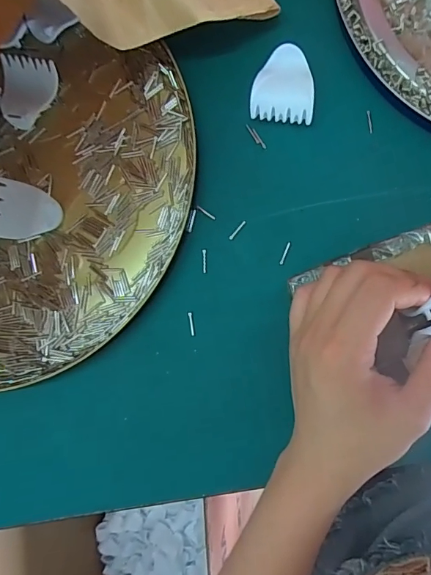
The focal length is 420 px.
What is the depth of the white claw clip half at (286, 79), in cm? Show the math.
Endpoints: (284, 43), (284, 123)
Real size ≈ 5.2 cm
Size in the image = 123 − 43 = 80 px
Distance = focal length × real size ÷ size in the image = 420 × 5.2 ÷ 80 = 27.3 cm
